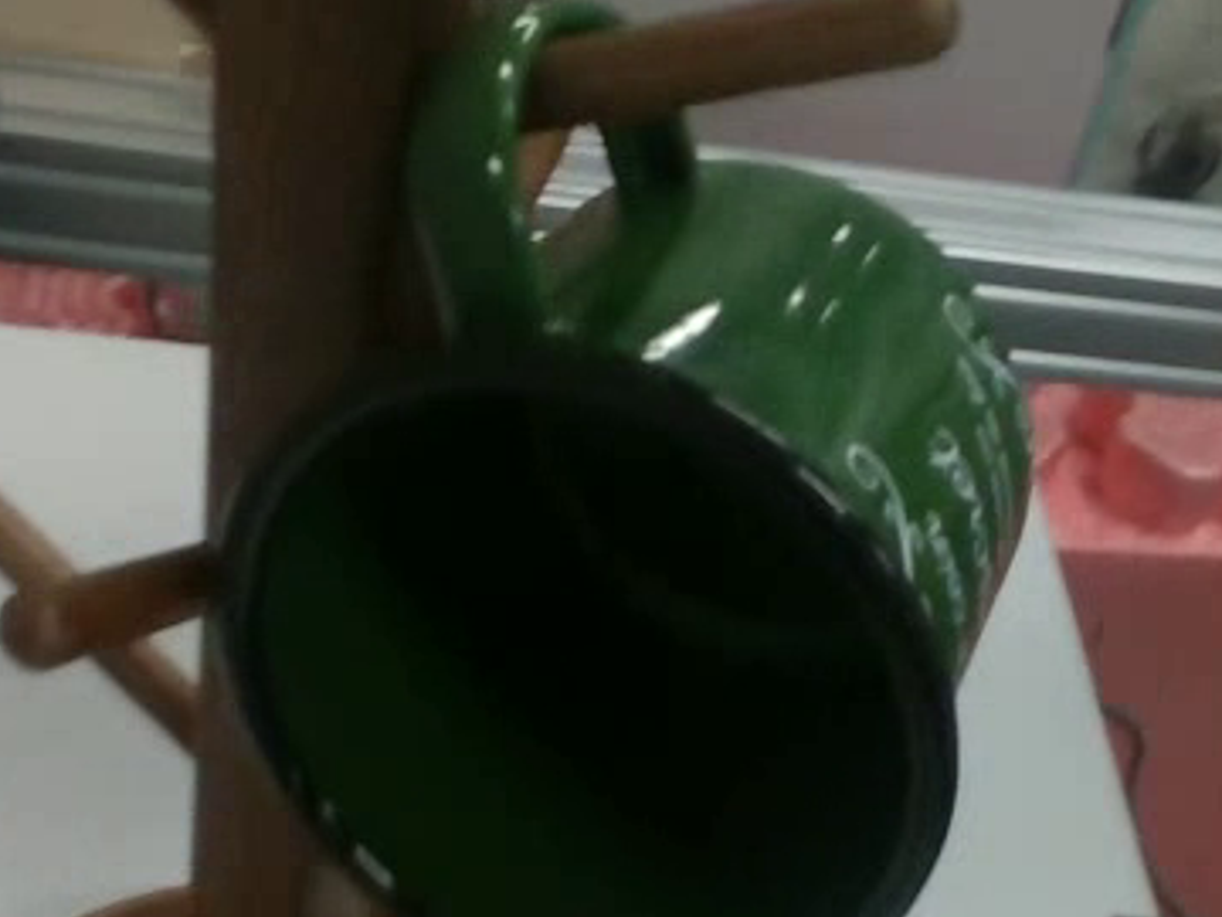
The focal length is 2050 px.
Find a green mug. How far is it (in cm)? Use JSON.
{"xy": [605, 602], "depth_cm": 31.9}
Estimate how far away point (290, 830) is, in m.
0.328
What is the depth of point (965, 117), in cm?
108.3
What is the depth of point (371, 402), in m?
0.224
